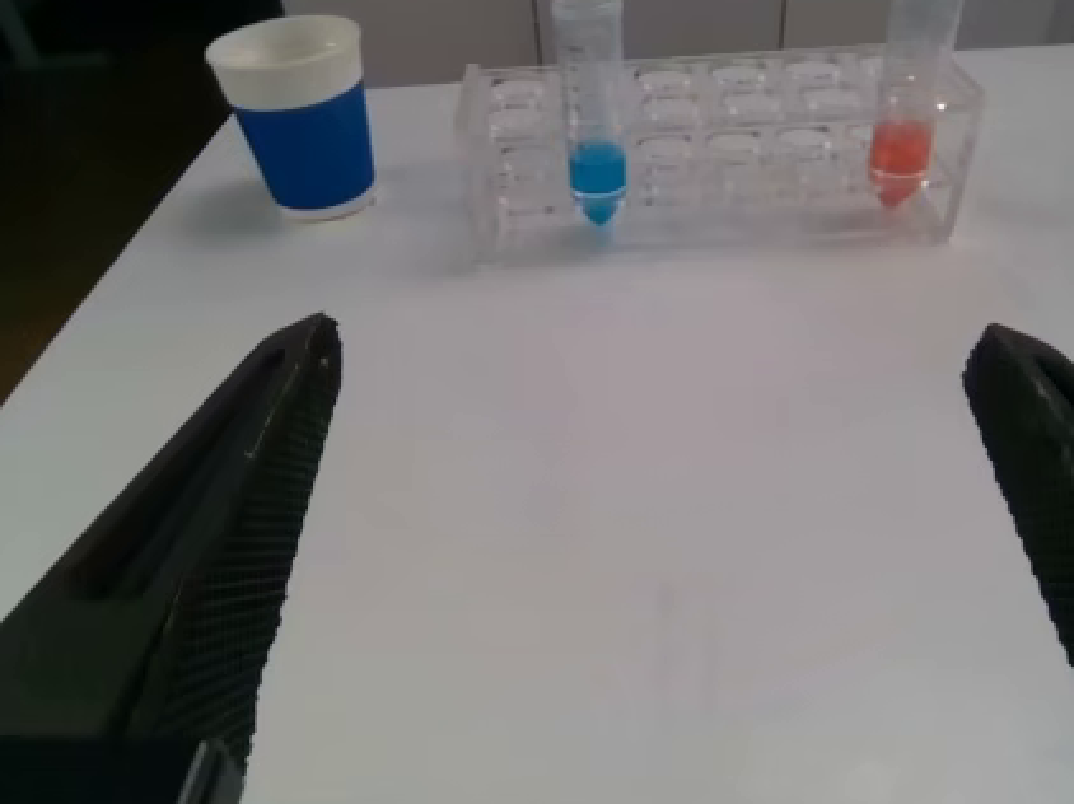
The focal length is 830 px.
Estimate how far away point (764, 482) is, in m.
0.299
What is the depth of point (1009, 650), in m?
0.244
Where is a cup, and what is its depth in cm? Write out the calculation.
Position in the image: (311, 82)
Opposite edges: (281, 20), (300, 217)
Size in pixels = √((300 - 281)² + (217 - 20)²) = 198 px
True size ≈ 10.6 cm
Distance from the camera = focal length × true size / size in pixels = 830 × 10.6 / 198 = 44.4 cm
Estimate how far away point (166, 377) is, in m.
0.368
